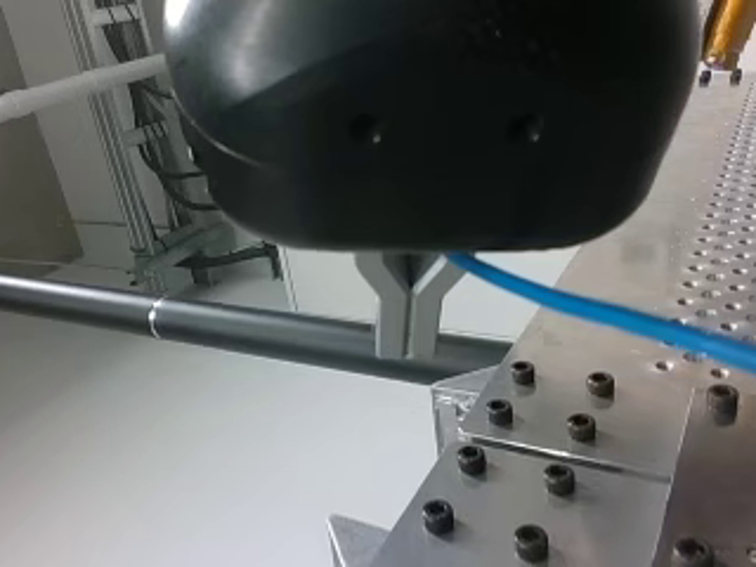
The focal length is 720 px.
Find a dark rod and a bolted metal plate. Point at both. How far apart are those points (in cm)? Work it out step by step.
Dark rod: at (329, 343), depth ≈ 41.4 cm
Bolted metal plate: at (601, 523), depth ≈ 21.7 cm
Gap in the image plane ≈ 9.9 cm
Depth gap = 41.4 - 21.7 = 19.7 cm
Distance = sqrt(gap in the image plane^2 + depth gap^2) = sqrt(9.9^2 + 19.7^2) = 22.0 cm
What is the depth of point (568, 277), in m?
0.376
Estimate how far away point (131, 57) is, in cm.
188.5
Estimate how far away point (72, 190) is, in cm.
252.7
